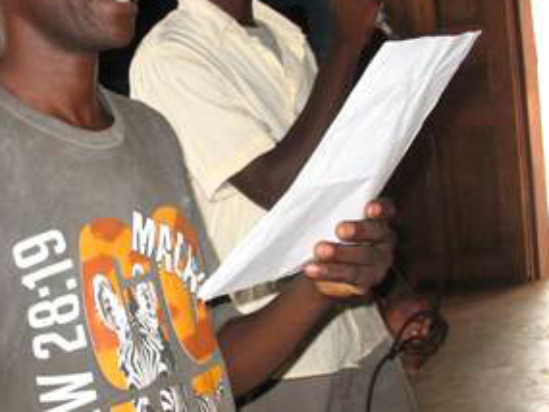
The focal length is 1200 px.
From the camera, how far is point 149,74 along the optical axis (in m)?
1.97

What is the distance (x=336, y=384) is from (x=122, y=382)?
0.92 m

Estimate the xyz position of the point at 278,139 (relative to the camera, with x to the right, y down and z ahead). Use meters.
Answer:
(0.01, -0.11, 2.04)

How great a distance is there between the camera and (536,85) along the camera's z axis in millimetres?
6140

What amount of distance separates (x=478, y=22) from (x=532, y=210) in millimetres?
985

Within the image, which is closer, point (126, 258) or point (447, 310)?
point (126, 258)

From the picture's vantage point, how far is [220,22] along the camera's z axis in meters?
2.05

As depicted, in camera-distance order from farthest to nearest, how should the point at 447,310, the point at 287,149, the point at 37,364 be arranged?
the point at 447,310, the point at 287,149, the point at 37,364

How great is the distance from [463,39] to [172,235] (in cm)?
42

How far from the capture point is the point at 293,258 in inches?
53.0

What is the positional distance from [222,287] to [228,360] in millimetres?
196

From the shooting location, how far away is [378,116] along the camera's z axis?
4.51ft

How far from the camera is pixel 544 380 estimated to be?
4.65 meters

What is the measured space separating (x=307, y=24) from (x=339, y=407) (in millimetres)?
4372

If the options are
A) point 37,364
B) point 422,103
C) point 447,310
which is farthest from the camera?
point 447,310

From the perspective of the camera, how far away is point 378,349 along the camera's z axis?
2.11 metres

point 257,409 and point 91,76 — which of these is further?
point 257,409

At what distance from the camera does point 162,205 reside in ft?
4.15

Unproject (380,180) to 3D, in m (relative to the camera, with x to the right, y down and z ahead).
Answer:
(0.12, -0.03, 1.41)

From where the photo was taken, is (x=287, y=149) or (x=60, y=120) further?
(x=287, y=149)

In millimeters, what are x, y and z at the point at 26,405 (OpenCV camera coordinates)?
(-228, 183, 1090)

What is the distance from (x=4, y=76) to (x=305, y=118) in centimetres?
73

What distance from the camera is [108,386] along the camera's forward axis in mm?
1133
